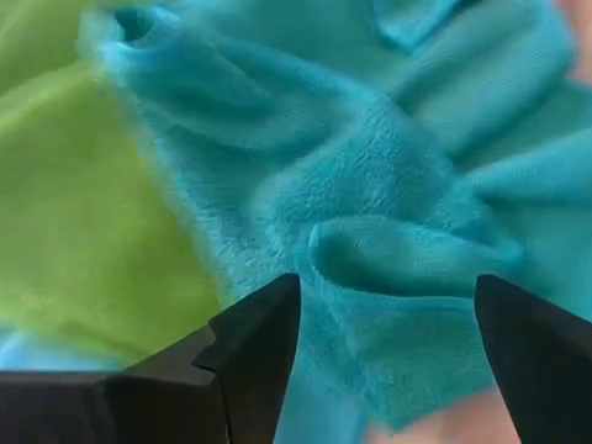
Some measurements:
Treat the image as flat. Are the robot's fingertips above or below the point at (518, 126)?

below

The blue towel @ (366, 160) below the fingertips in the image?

no

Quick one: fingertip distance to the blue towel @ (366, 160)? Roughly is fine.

roughly 0.07 metres

